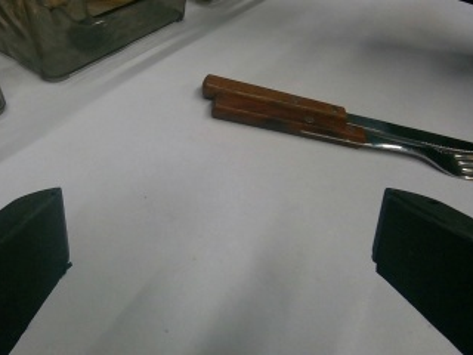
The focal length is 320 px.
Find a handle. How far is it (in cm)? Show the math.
Position in the image: (231, 104)
Endpoints: (213, 103), (366, 137)
Span in the image = √((366 - 213)² + (137 - 103)²) = 157 px
Actual span ≈ 9.7 cm
Depth = focal length · actual span / span in the image = 320 · 9.7 / 157 = 19.8 cm
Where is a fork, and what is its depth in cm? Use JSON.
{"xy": [470, 166], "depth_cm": 20.0}
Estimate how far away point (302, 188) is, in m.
0.178
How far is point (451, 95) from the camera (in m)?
0.265
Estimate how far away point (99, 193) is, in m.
0.159
